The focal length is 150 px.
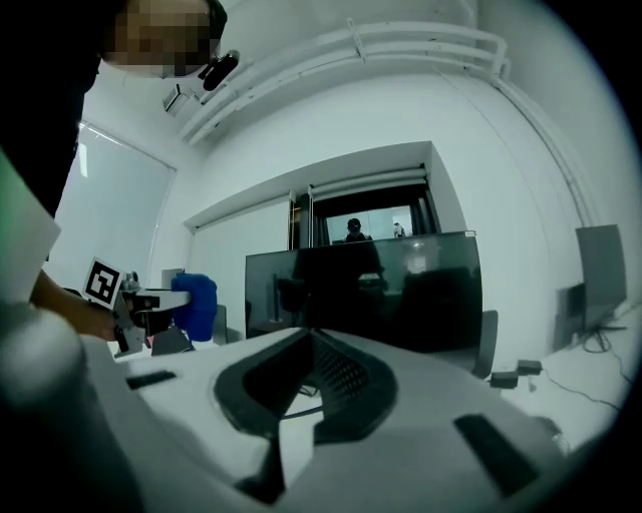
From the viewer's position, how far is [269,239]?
3.148 feet

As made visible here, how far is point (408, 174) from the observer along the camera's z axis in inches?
27.96

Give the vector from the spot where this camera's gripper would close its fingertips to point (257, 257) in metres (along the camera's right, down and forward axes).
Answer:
(-0.160, -0.051, 0.336)

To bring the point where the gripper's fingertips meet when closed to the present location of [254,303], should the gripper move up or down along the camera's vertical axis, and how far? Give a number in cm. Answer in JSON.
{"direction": "down", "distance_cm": 8.5}

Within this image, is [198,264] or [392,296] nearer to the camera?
[392,296]

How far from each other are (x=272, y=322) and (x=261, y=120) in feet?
5.870

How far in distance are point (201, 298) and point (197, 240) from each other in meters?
1.515

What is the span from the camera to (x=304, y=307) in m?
0.358

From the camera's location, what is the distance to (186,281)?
24.5 centimetres

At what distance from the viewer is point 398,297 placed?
0.925 ft

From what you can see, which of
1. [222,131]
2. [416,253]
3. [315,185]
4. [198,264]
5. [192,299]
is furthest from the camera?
[222,131]

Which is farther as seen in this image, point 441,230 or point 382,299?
point 441,230

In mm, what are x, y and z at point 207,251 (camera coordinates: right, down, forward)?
(-969, -39, 1234)

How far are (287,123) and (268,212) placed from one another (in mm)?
762

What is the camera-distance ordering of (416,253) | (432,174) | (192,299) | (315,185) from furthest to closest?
1. (315,185)
2. (432,174)
3. (416,253)
4. (192,299)

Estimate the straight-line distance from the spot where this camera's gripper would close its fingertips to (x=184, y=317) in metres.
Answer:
0.269

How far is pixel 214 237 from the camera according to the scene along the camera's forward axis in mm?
1229

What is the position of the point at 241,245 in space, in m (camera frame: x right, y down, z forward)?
(-0.524, -0.075, 1.053)

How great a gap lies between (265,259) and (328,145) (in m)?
0.739

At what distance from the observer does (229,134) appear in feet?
4.727

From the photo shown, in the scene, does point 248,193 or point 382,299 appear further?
point 248,193

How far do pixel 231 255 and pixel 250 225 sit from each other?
0.275 meters

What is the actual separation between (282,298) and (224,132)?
2436mm

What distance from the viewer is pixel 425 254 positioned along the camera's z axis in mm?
272

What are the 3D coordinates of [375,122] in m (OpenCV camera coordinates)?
(0.356, -0.757, 0.658)

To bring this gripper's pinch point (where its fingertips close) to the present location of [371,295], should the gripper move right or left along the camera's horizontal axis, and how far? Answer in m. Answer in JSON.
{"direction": "right", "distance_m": 0.132}

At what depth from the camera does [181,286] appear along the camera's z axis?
0.773ft
